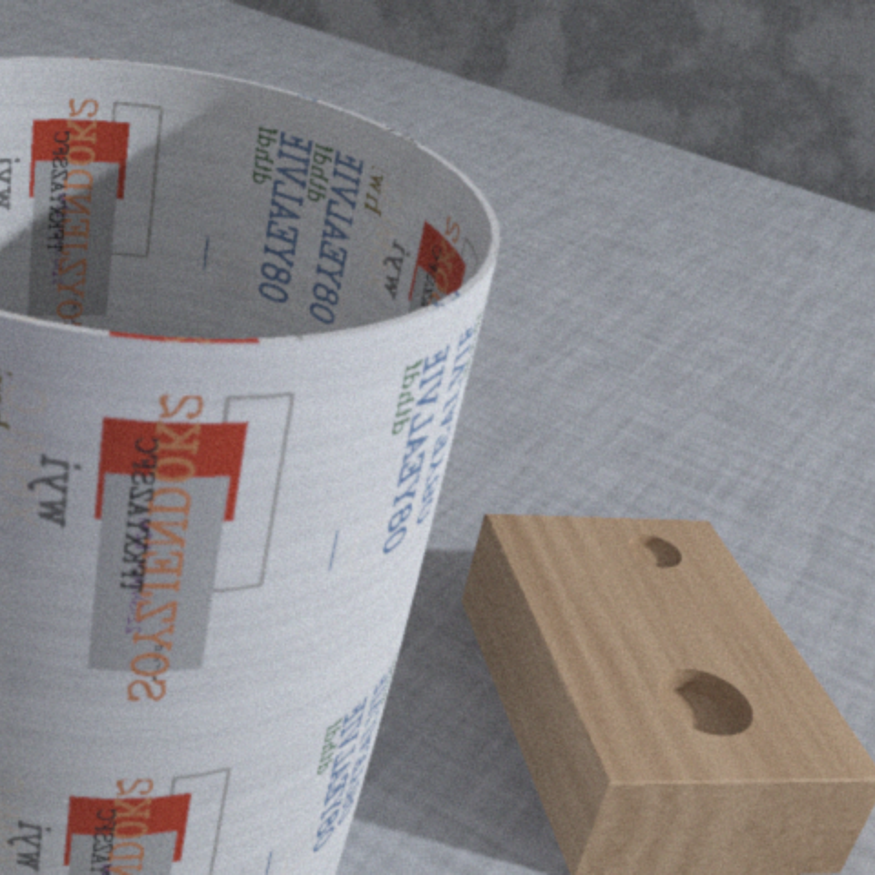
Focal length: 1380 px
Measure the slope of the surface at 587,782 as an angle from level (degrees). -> 90 deg
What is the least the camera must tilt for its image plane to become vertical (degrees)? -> 30 deg
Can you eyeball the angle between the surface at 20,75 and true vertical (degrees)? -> 0 deg
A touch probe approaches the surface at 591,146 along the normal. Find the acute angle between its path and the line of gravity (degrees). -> 0 deg
